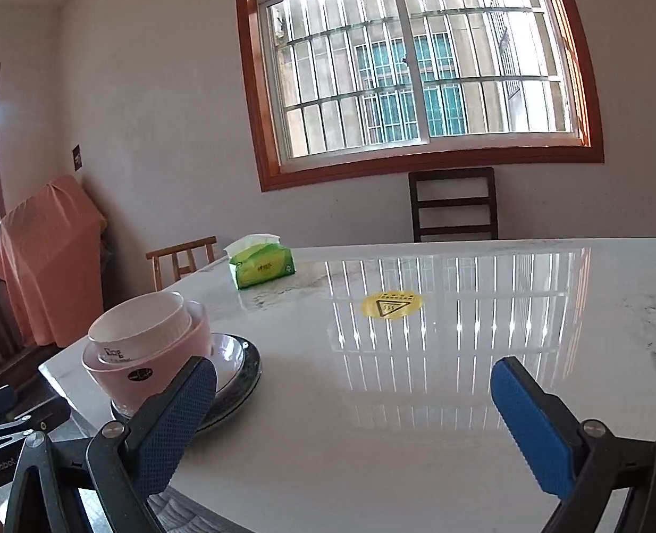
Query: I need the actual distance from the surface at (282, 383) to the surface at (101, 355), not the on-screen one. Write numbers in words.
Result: two hundred millimetres
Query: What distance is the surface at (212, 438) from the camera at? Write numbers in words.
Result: two hundred seventy-seven millimetres
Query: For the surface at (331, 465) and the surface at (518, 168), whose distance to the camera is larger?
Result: the surface at (518, 168)
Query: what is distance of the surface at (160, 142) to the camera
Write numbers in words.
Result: one thousand six hundred sixty-two millimetres
